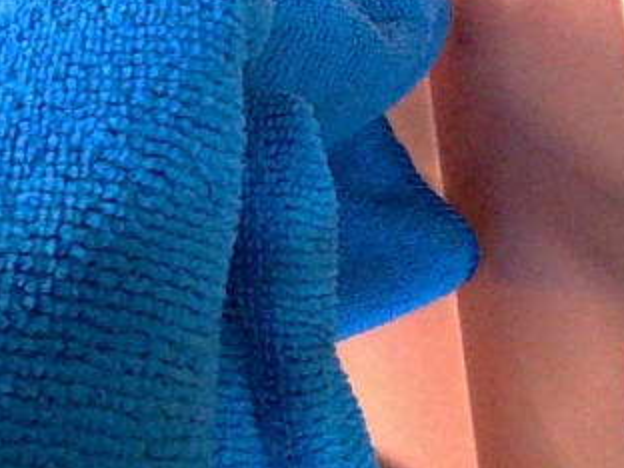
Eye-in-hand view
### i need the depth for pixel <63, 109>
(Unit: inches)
I'd estimate 3.2 inches.

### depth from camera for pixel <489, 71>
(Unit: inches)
Estimated at 8.9 inches.

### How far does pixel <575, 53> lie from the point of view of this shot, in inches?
It's about 7.1 inches away.

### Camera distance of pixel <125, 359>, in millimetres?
Looks like 77 millimetres.

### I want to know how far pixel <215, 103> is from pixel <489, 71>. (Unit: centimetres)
Close to 15.3 centimetres.

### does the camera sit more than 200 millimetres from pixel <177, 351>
no

